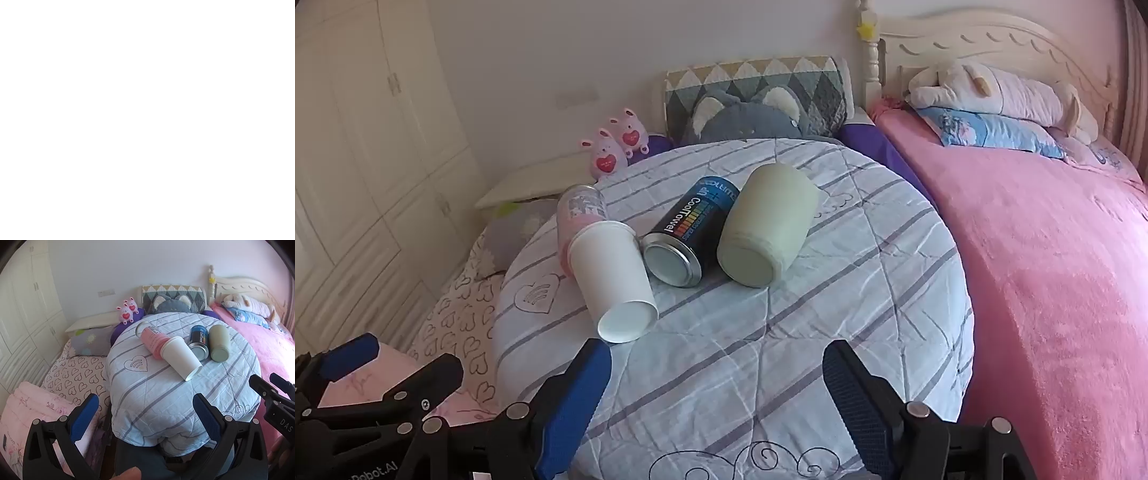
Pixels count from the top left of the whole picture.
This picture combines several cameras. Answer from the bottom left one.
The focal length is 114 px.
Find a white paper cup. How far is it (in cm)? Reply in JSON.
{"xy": [181, 357], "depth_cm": 24.3}
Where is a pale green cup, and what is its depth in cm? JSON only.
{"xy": [219, 342], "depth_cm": 25.8}
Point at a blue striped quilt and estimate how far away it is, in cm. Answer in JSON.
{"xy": [166, 388], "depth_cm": 24.7}
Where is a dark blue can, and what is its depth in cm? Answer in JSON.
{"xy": [199, 341], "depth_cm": 26.3}
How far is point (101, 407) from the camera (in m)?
0.683
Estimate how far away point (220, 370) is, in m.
0.258
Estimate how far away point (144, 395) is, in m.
0.243
